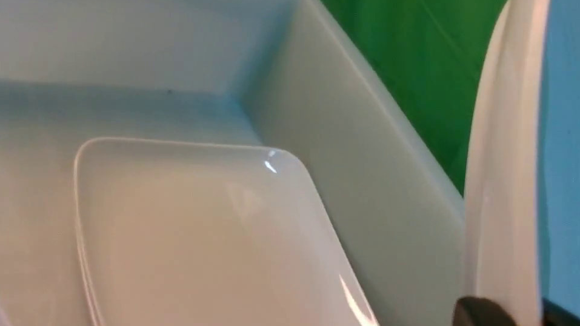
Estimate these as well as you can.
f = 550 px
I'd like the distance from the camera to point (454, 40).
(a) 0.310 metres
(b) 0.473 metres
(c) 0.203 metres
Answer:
b
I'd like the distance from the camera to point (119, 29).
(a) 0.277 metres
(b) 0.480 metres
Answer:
b
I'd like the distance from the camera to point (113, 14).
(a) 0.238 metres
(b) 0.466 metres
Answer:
b
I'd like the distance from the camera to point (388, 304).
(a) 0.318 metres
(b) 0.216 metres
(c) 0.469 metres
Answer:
c
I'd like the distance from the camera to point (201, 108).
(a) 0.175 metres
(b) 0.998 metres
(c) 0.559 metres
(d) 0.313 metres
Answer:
c
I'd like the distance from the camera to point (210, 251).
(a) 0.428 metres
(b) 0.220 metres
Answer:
a
